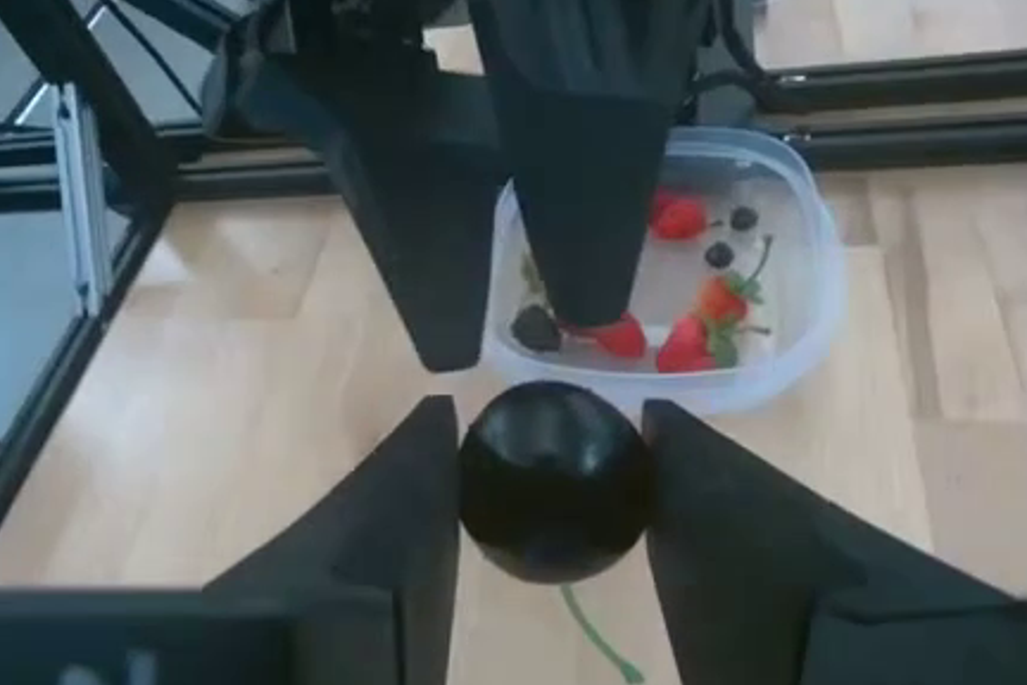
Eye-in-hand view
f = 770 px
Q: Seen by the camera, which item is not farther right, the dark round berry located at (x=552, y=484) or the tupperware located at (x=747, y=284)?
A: the dark round berry
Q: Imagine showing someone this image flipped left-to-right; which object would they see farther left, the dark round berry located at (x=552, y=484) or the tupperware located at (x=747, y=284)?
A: the tupperware
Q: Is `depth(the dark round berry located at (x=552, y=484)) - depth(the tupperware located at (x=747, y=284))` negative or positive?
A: negative
